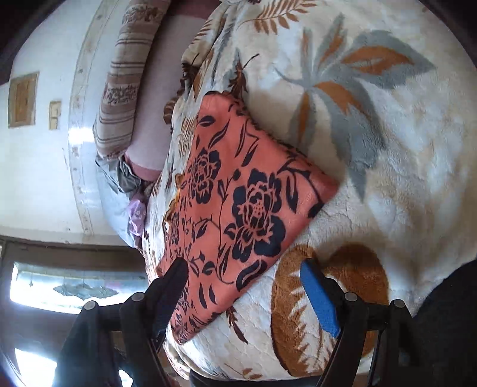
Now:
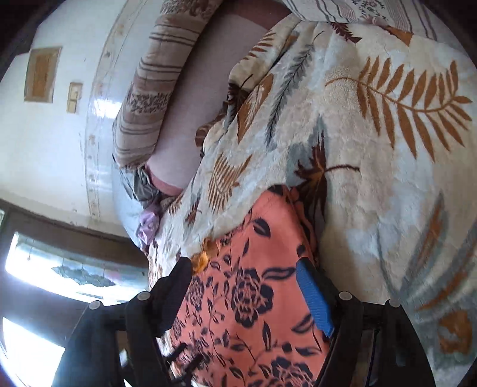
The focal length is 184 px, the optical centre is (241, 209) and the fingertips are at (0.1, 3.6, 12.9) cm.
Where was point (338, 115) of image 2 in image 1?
[243, 39]
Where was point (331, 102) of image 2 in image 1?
[239, 36]
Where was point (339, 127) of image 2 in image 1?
[245, 44]
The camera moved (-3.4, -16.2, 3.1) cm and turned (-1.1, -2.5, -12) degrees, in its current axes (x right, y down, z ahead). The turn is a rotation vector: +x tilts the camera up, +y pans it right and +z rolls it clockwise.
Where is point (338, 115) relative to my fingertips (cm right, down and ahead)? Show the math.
In image 1: (243, 39)
Lens distortion: too large to triangulate
Depth by eye ≈ 15.6 cm
Right of the camera ≈ 10.2 cm
Down from the camera ≈ -9.9 cm
From the fingertips = (right, down, depth) - fingertips = (10.2, -9.9, 15.6) - (0.1, 3.6, 12.9) = (10.1, -13.5, 2.7) cm
If I closed now, would that point be between the fingertips? no
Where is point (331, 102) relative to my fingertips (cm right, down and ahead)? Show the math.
In image 1: (239, 36)
Lens distortion: too large to triangulate
Depth by eye ≈ 16.2 cm
Right of the camera ≈ 10.0 cm
Down from the camera ≈ -12.0 cm
From the fingertips = (right, down, depth) - fingertips = (10.0, -12.0, 16.2) - (0.1, 3.6, 12.9) = (9.9, -15.6, 3.3) cm
If I closed now, would that point be between the fingertips? no
